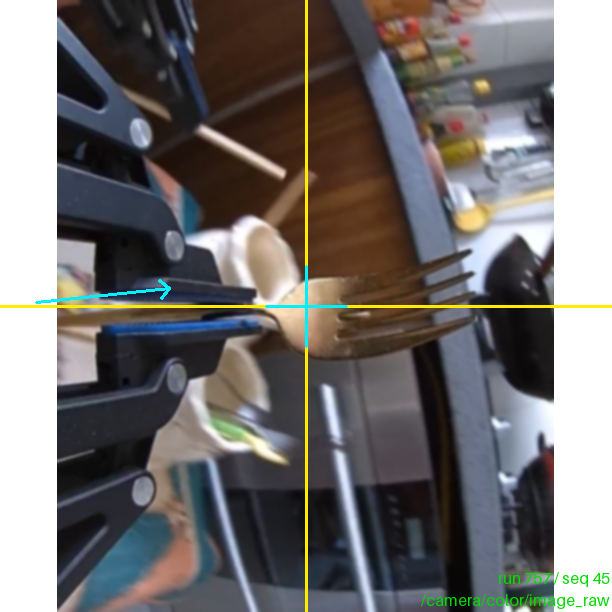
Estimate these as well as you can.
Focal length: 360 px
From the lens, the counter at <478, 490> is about 36 cm away.
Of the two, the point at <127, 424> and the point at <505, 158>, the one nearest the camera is the point at <127, 424>.
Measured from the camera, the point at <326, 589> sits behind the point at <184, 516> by 16 cm.
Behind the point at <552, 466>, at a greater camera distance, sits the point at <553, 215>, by 30 cm.
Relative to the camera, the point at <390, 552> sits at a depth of 42 cm.
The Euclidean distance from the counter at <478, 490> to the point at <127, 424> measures 44 cm.
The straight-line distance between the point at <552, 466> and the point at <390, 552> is 40 cm.
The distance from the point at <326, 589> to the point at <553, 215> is 108 cm.
